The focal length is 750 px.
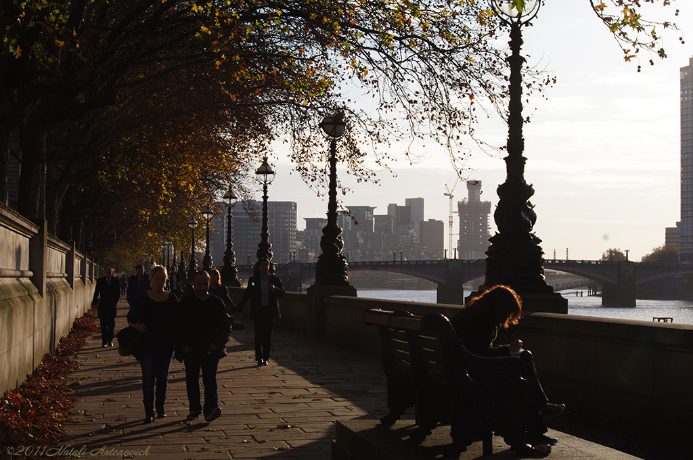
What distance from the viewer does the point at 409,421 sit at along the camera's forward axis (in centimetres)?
539

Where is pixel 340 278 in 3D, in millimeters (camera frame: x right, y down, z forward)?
(-144, 1081, 16656)

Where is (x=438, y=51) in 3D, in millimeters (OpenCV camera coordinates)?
(1510, -2927, 12188)

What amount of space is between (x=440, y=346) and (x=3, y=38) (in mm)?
8717

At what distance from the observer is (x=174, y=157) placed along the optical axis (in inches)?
891

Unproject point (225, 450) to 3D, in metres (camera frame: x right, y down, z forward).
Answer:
(-0.98, 1.79, 6.03)

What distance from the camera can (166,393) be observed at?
27.9 feet

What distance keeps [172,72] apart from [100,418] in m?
8.99

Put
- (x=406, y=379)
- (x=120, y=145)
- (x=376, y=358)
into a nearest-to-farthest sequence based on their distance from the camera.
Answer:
(x=406, y=379) < (x=376, y=358) < (x=120, y=145)

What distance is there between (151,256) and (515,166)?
6291cm

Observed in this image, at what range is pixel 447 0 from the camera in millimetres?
11547

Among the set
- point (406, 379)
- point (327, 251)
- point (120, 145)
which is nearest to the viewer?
point (406, 379)

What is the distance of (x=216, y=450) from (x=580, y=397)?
3603 millimetres

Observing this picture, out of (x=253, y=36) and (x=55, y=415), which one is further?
(x=253, y=36)

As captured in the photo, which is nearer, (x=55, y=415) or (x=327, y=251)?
(x=55, y=415)

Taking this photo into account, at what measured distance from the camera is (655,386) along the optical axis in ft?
20.6

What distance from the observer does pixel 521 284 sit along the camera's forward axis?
9.20 meters

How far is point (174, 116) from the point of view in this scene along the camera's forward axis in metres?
18.8

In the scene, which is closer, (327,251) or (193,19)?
(193,19)

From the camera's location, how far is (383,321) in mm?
5277

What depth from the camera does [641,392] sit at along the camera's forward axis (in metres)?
6.46

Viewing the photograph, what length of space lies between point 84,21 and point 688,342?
13117mm

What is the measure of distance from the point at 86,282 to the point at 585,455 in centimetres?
2735
